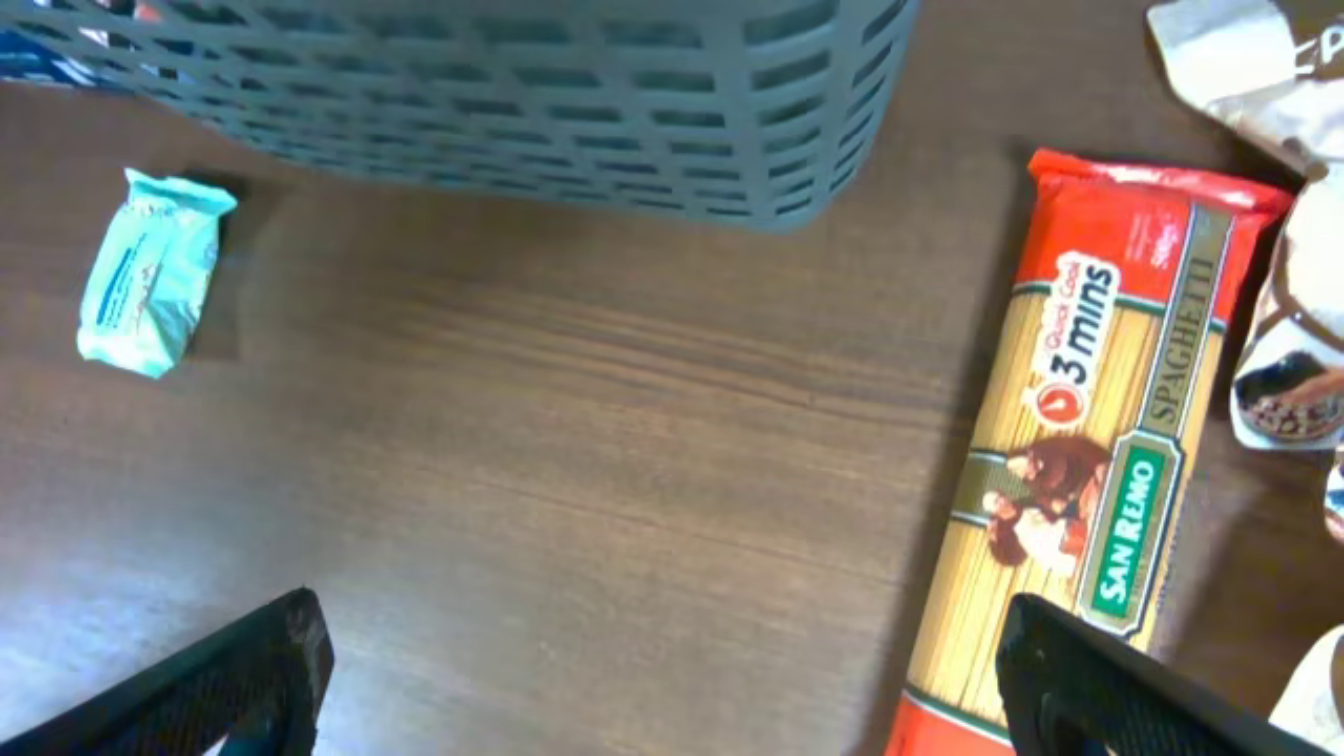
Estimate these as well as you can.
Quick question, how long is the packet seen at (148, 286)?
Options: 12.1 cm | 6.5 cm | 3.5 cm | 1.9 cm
12.1 cm

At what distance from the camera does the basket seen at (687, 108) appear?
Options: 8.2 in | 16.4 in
8.2 in

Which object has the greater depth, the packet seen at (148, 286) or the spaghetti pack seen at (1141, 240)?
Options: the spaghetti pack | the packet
the packet

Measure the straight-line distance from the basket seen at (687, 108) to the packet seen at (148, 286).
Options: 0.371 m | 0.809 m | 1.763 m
0.371 m

